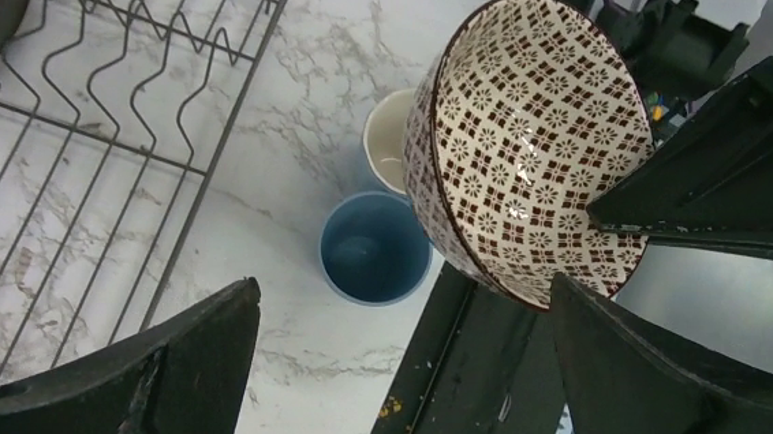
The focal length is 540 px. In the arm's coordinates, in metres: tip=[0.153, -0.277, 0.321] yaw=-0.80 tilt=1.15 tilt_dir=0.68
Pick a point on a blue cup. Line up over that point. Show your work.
Blue cup: at (376, 249)
Going straight down, the gripper lands at: (336, 336)
Error right in the image ≈ 0.031 m
Error up in the image ≈ 0.072 m
Image right, in the arm's axes = (cos(yaw), sin(yaw)) = (cos(-0.80), sin(-0.80)) = (0.697, -0.717)
Image up, in the arm's axes = (-sin(yaw), cos(yaw)) = (0.717, 0.697)
Move = error right × image right + error up × image up = 0.031 × (0.697, -0.717) + 0.072 × (0.717, 0.697) = (0.073, 0.028) m
Goal = tip + move = (0.153, -0.277) + (0.073, 0.028) = (0.226, -0.249) m
Distance to move = √(0.073² + 0.028²) = 0.078 m
Lined up before moving (within 0.02 m)? 0.078 ≥ 0.02, so no
